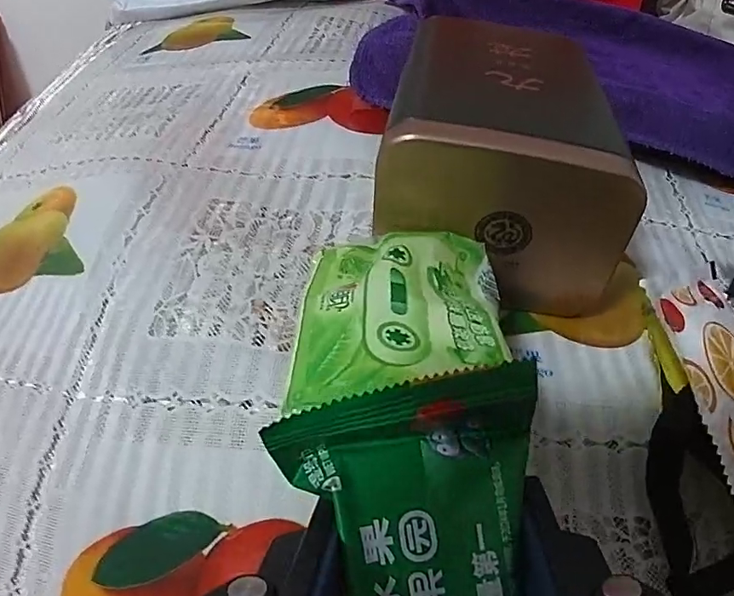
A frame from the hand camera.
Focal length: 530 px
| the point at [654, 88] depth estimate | 13 inches |
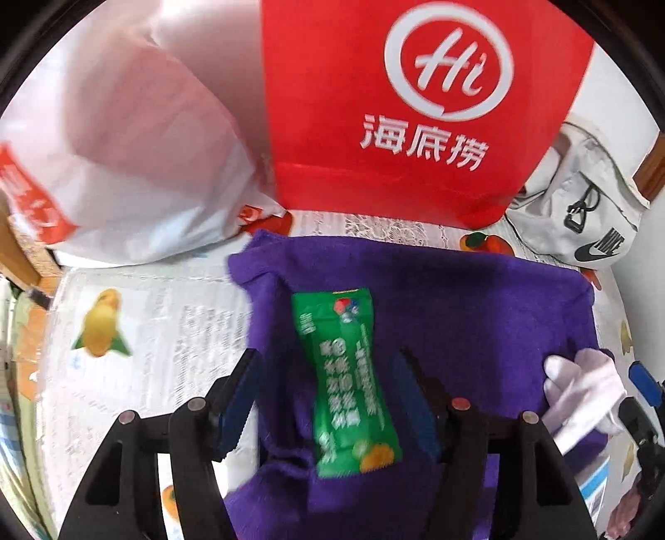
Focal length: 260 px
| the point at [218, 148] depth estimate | 6 inches |
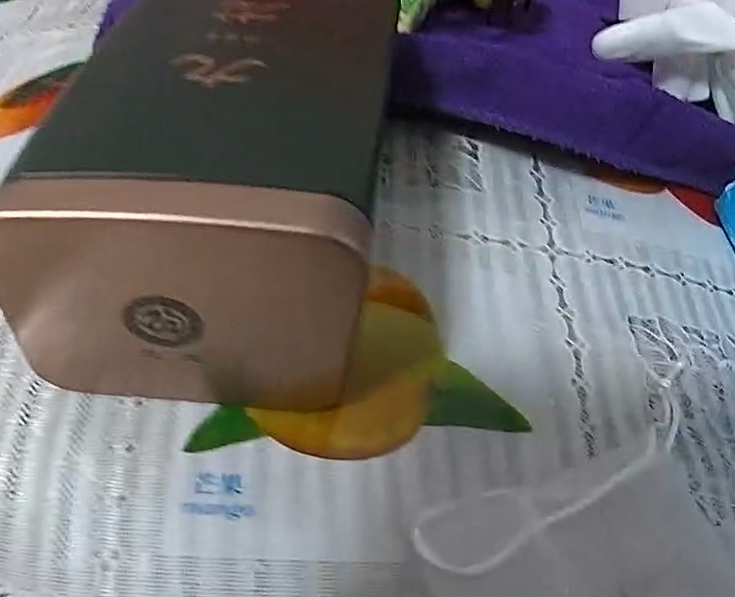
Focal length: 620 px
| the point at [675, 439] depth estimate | 6 inches |
